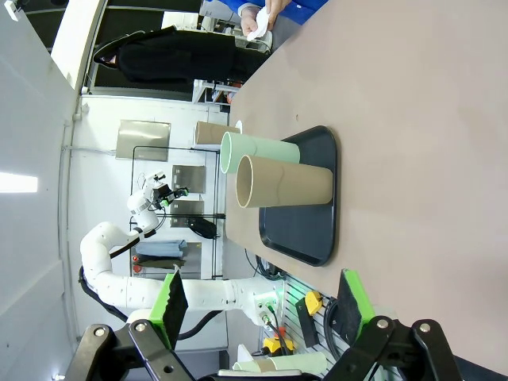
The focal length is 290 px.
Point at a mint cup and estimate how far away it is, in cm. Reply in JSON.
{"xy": [236, 144], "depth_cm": 54.6}
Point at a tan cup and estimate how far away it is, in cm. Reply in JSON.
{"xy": [267, 182], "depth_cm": 43.2}
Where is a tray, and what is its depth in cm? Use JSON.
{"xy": [302, 232], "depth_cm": 59.3}
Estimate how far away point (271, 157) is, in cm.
57.8
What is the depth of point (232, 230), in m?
1.08
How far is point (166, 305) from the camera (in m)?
0.11
